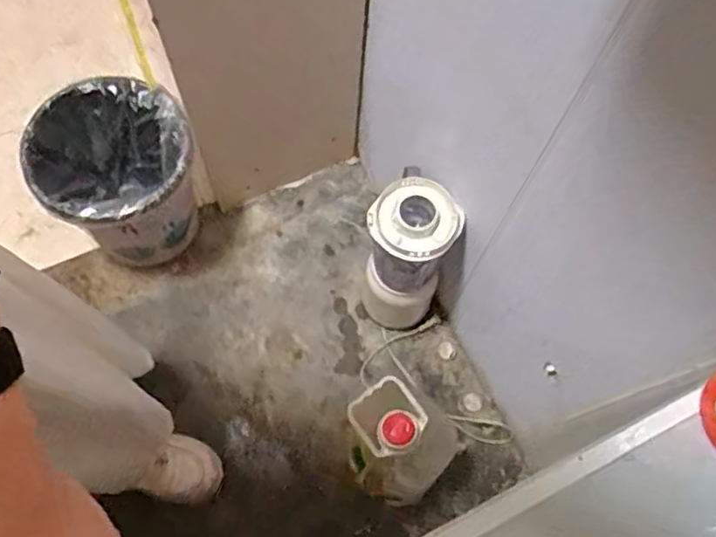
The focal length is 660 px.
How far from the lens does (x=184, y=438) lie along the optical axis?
111.5 centimetres

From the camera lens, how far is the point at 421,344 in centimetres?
120.9

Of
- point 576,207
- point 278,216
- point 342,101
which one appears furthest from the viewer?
point 278,216

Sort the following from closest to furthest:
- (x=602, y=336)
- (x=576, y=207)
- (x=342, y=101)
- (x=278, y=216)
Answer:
(x=576, y=207)
(x=602, y=336)
(x=342, y=101)
(x=278, y=216)

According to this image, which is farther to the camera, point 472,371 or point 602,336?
point 472,371

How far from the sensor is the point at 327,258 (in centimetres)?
126.5

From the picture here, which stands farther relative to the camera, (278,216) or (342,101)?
(278,216)

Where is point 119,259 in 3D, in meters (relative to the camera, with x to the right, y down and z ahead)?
(-0.434, -0.016, 1.192)

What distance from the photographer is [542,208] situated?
2.989 feet

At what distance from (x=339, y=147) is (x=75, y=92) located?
46.0 centimetres

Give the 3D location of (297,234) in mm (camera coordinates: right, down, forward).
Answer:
(-119, -67, 1288)

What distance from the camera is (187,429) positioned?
1155 millimetres

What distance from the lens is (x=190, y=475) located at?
105.8cm

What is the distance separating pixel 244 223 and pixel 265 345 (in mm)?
246

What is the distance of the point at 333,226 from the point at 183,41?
0.429 meters

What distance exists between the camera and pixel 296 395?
118.1 cm

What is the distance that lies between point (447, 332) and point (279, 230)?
14.84 inches

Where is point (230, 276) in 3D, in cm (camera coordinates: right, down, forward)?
(-24.5, 1.5, 126.6)

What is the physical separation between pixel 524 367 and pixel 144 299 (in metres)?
0.688

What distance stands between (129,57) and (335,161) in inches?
20.59

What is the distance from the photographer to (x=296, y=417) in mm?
1165

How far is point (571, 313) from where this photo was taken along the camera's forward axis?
1.010m
